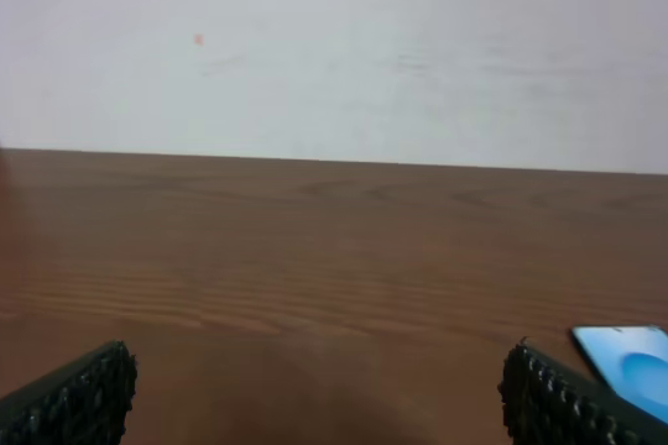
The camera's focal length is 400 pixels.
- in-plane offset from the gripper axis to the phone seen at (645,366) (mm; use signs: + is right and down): 235, 149
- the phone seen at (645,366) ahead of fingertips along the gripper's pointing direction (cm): 14.4
